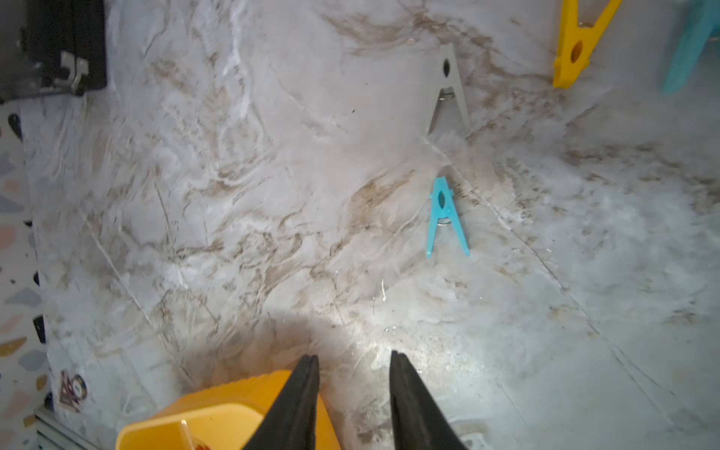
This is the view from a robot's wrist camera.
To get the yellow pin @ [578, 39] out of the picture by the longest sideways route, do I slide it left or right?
Left
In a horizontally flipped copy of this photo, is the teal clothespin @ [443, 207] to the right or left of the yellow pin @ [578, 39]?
Right
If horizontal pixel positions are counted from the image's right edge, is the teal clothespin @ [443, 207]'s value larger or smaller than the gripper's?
Smaller
